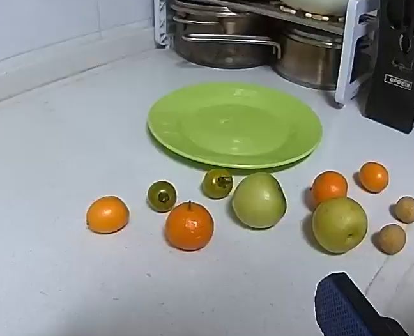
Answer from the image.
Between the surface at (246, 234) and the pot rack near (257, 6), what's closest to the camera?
The surface at (246, 234).

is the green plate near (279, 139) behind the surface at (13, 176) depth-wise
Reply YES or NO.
YES.

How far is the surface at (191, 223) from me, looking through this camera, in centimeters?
Approx. 31.9 centimeters.

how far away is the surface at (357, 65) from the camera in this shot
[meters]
Approx. 0.582 meters.

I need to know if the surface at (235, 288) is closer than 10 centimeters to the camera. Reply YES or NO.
NO.

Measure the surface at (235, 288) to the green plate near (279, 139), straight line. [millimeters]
Approx. 232 millimeters.

